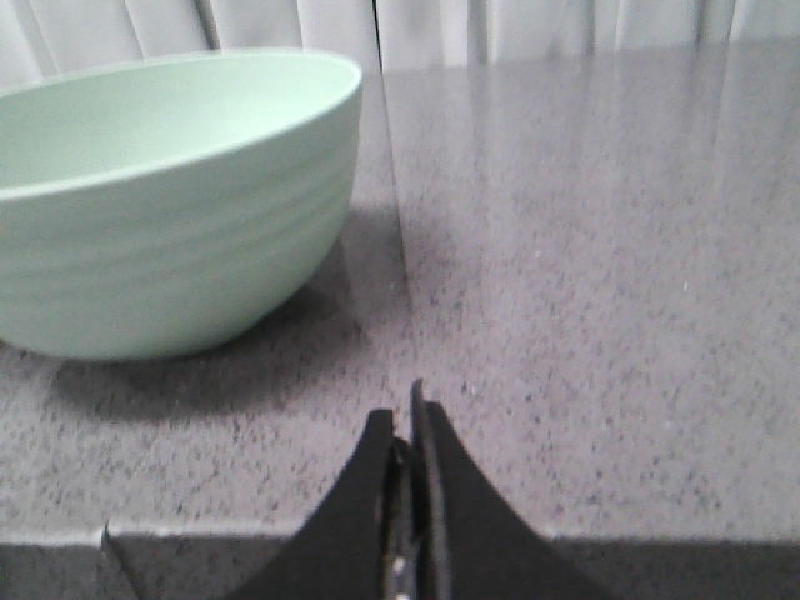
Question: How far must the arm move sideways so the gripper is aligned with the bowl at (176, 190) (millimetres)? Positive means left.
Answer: 68

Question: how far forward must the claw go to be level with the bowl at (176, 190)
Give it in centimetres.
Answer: 8

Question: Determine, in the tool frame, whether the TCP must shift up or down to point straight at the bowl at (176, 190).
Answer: up

